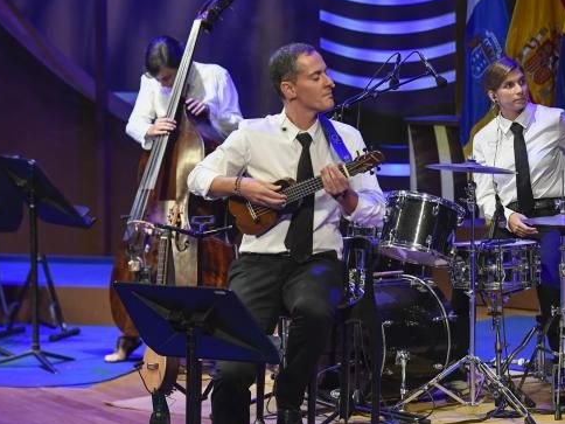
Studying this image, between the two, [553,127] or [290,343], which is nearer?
[290,343]

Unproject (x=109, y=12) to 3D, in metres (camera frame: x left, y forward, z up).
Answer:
(1.22, 18.38, 1.40)

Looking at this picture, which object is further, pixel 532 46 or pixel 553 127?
pixel 532 46

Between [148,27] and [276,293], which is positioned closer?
[276,293]

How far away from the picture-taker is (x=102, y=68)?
721 inches

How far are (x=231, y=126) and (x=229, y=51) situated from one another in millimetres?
5452

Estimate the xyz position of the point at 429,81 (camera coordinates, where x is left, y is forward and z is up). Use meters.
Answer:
(-1.01, 18.11, 0.90)

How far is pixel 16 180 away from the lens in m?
13.4

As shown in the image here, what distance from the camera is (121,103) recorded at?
18377mm

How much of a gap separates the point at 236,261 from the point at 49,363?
16.1 feet

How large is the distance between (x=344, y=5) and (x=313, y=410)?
992 centimetres

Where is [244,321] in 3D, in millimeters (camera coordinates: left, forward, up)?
(102, 7005, -294)

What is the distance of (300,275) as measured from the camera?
849cm

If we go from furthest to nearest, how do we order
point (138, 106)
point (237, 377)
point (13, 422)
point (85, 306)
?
point (85, 306) → point (138, 106) → point (13, 422) → point (237, 377)

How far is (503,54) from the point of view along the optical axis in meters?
16.7

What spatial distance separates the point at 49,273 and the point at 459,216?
5.30m

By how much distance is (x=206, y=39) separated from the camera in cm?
1823

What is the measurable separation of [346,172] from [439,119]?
9.65 meters

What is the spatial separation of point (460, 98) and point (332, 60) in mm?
932

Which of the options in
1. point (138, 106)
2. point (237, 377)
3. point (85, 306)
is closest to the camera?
point (237, 377)

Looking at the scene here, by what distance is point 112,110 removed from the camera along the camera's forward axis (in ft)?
60.5

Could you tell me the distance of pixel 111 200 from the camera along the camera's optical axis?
18565mm

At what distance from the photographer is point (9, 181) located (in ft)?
45.1
